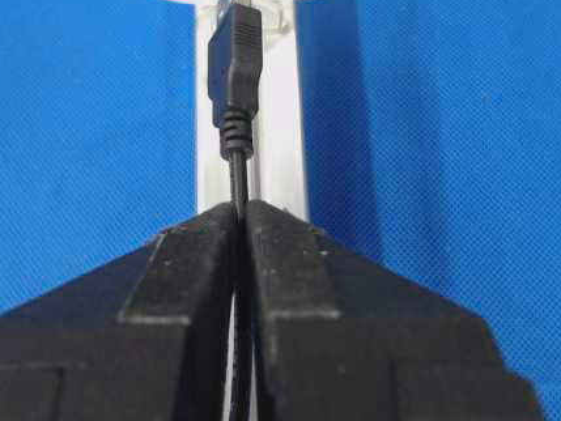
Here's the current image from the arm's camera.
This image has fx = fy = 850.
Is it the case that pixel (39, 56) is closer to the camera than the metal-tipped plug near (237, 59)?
no

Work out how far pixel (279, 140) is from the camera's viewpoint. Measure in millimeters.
~228 millimeters

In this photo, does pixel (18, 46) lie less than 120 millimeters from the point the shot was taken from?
no

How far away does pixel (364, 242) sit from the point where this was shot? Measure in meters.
~0.249 meters

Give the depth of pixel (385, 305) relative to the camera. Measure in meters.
~0.099 meters

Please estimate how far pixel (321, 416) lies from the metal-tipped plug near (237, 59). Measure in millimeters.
~88 millimeters

